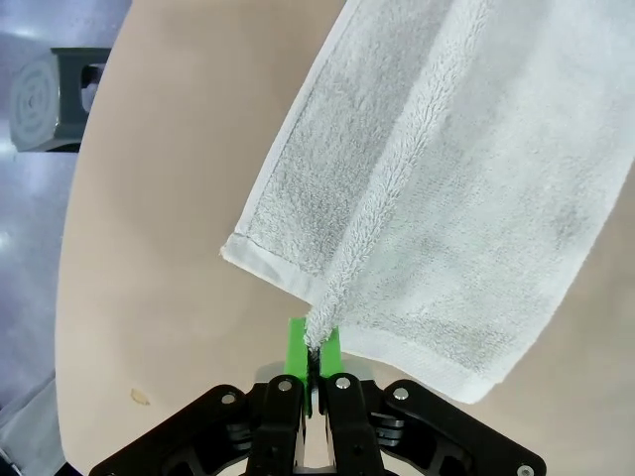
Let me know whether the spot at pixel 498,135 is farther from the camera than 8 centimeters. Yes.
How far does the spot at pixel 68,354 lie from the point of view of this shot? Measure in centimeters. 26.3 centimeters.
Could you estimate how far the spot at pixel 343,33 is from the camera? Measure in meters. 0.160 meters.
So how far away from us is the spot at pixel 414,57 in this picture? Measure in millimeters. 158 millimeters.
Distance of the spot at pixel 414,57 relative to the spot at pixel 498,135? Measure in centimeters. 5.8 centimeters.
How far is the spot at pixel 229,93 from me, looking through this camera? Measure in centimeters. 17.8 centimeters.
